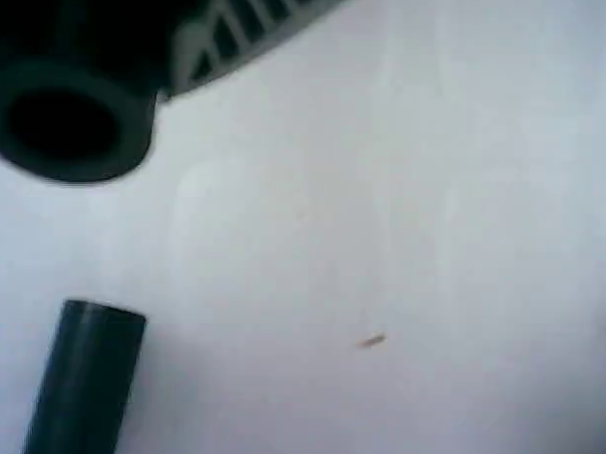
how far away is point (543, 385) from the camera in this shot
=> I'd estimate 22.7cm.
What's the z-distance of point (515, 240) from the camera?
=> 22.2cm.
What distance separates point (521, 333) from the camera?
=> It's about 22.5cm away.
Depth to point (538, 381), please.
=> Roughly 22.7cm from the viewpoint.
